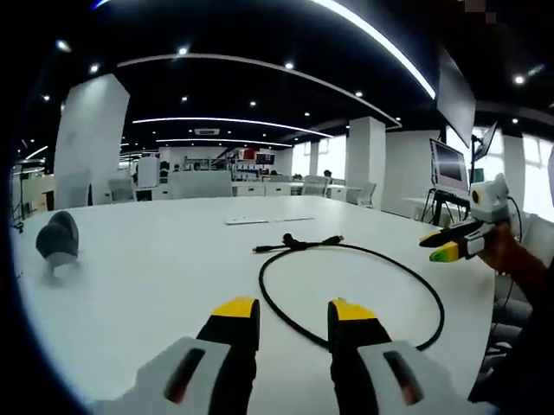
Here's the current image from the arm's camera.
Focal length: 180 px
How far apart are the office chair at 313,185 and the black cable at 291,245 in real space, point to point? Around 2.549 m, point to point.
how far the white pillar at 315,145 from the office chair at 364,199 They're about 3.413 m apart.
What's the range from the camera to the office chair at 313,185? Approximately 2.842 m.
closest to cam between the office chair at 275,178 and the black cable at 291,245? I'd say the black cable.
